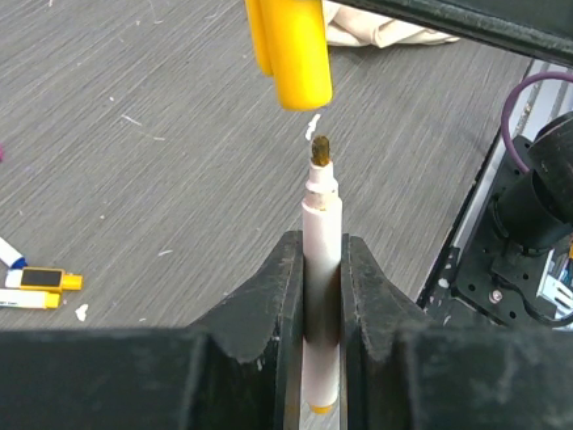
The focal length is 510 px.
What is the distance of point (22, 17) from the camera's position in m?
0.426

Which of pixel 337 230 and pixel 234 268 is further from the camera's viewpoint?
pixel 234 268

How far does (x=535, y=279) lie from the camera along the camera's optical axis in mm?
430

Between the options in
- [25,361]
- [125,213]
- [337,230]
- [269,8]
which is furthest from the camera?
[125,213]

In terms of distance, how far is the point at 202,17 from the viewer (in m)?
0.475

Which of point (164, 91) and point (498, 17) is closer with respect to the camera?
point (498, 17)

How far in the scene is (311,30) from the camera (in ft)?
0.297

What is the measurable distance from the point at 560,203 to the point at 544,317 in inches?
4.48

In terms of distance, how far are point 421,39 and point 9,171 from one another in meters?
0.395

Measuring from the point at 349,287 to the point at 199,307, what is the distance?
27.1cm

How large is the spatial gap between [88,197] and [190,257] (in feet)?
0.276

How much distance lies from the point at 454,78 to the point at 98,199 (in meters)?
0.371

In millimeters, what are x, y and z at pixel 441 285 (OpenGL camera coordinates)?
(126, -57, -413)

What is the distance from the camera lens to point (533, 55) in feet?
0.323

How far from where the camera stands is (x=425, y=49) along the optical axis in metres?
0.534

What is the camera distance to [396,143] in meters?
0.467

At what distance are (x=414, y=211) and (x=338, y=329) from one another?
32.6cm

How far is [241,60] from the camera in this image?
464 millimetres

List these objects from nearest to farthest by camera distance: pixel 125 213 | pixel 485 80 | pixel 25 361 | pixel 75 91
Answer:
pixel 25 361
pixel 125 213
pixel 75 91
pixel 485 80

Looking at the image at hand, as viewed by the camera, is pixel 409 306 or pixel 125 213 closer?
pixel 409 306

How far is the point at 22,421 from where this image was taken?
0.033 m

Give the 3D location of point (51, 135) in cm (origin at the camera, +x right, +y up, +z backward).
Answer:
(-17.2, 5.9, -38.9)

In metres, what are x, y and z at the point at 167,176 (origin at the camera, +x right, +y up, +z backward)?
(-0.090, 0.030, -0.397)
